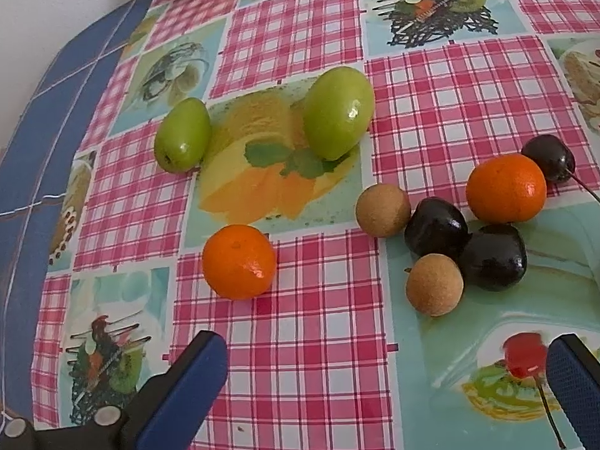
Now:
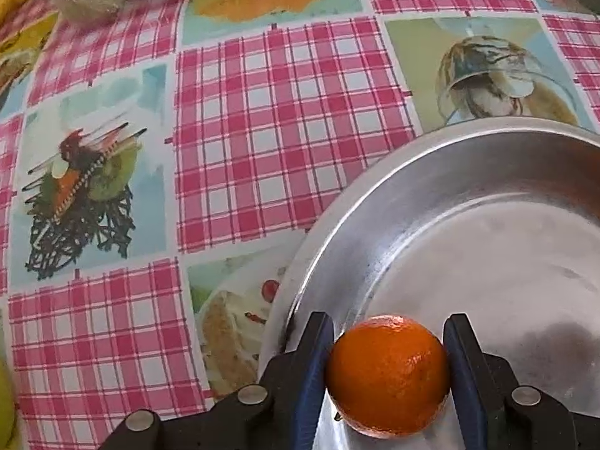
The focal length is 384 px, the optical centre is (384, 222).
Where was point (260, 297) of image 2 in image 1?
[595, 56]
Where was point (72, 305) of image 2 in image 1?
[448, 57]
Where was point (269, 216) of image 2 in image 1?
[588, 25]
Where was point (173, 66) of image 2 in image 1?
out of view
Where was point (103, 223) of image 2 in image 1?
[469, 21]
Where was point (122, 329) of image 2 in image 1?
[501, 66]
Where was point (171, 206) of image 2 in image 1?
[522, 16]
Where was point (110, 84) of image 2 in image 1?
out of view
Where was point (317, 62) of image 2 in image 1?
out of view
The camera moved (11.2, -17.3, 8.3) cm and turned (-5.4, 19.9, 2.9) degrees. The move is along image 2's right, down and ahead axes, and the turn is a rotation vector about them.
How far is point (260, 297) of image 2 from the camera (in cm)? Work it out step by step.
In image 1: (595, 56)
Lens distortion: too large to triangulate
Estimated depth: about 15.7 cm
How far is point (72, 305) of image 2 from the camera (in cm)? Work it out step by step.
In image 1: (448, 57)
Lens distortion: too large to triangulate
Estimated depth: about 14.1 cm
